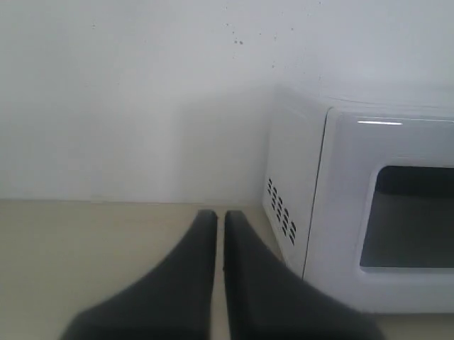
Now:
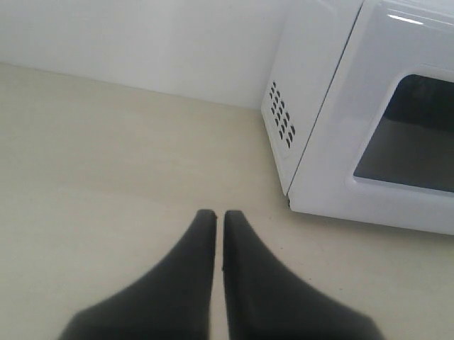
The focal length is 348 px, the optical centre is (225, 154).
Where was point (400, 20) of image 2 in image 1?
[365, 123]
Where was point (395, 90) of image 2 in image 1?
[376, 181]
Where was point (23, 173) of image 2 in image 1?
[37, 309]
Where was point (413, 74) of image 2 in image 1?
[388, 166]
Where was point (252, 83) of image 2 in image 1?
[250, 182]
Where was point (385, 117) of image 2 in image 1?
[374, 206]
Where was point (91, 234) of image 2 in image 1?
out of view
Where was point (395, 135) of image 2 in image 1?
[389, 221]
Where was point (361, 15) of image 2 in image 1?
[329, 123]
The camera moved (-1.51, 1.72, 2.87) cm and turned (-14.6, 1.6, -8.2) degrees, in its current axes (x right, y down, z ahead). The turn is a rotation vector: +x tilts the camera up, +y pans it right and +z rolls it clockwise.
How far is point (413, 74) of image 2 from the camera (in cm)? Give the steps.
In image 1: (388, 166)
Lens distortion: small
Without the rotation = (388, 166) rotated by (14.6, -1.6, 8.2) degrees = (382, 100)
Shift in x = 382 - 413 = -31 px
Pixels from centre = 382 - 225 = 157 px
Depth = (focal length × move right - pixels from centre × move ahead) / shift = (348 × (-1.51) - 157 × 2.87) / (-31) = (-525.48 - 450.59) / (-31) = -976.07 / (-31) = 31.5 cm
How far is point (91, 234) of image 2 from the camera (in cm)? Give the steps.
In image 1: out of view, so can't triangulate
Depth ≈ 35.3 cm
